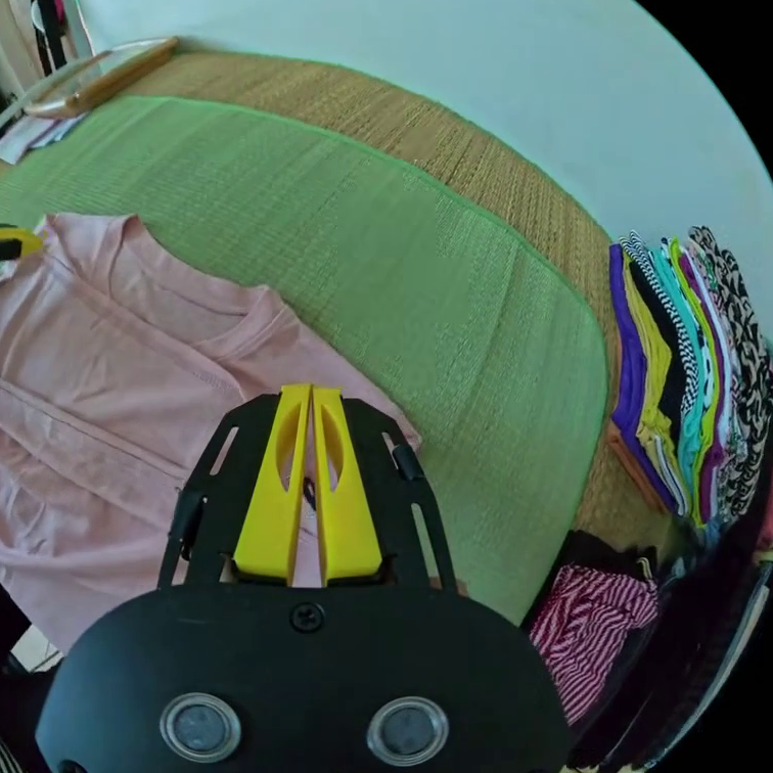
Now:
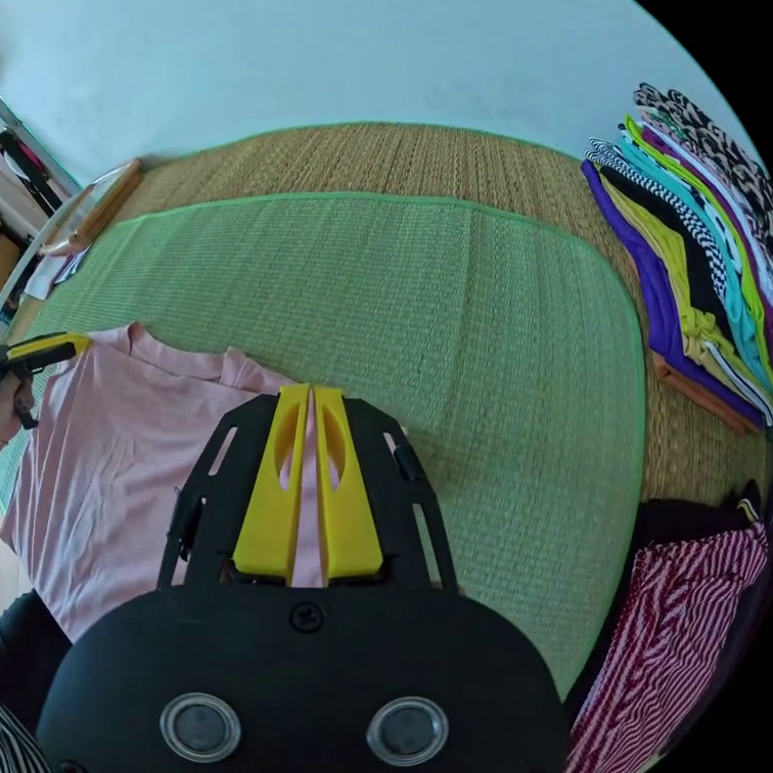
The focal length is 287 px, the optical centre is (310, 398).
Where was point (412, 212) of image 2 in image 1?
[469, 218]
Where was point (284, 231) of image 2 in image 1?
[340, 177]
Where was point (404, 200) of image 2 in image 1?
[464, 203]
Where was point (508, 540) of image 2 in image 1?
[479, 534]
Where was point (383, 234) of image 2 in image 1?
[440, 228]
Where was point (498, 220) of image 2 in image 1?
[535, 262]
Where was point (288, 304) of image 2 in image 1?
[334, 258]
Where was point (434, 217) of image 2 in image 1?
[487, 233]
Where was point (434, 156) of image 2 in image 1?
[497, 173]
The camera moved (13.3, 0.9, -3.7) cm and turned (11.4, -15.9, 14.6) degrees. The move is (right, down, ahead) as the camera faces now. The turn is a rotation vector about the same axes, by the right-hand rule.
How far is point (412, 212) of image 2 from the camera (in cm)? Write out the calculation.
Same point in image 1: (469, 218)
Lens distortion: too large to triangulate
Depth ≈ 42.2 cm
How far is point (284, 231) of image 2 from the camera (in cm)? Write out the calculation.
Same point in image 1: (340, 177)
Lens distortion: too large to triangulate
Depth ≈ 49.0 cm
